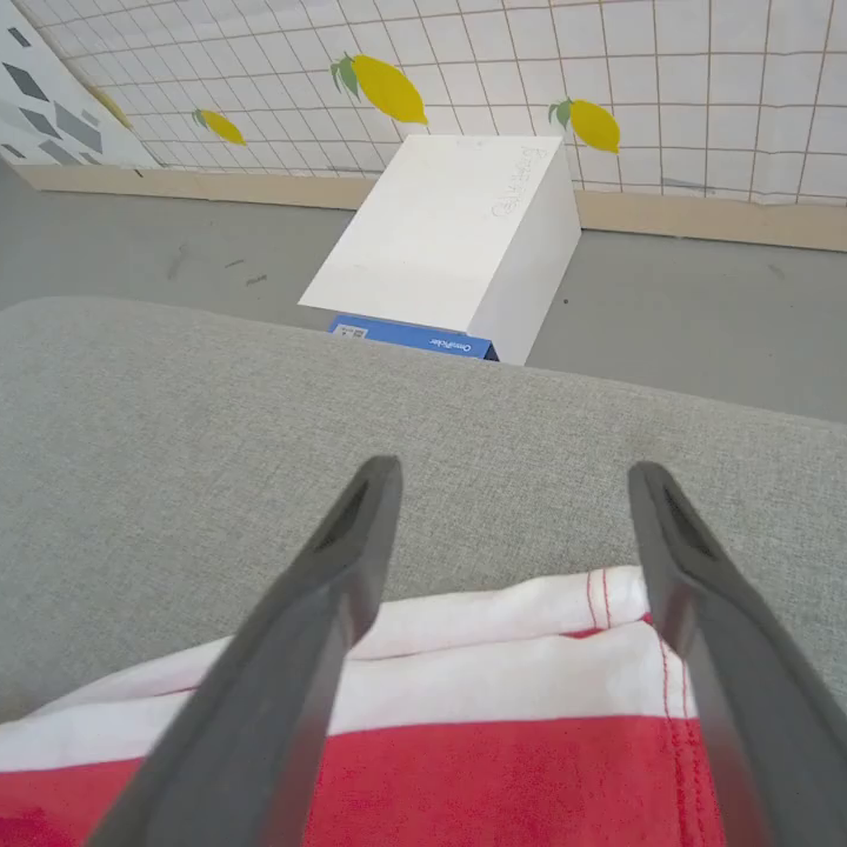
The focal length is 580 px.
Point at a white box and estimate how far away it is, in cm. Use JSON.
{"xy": [446, 235], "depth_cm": 63.7}
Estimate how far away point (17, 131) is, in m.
1.097
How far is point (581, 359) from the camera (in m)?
0.695
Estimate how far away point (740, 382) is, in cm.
62.0
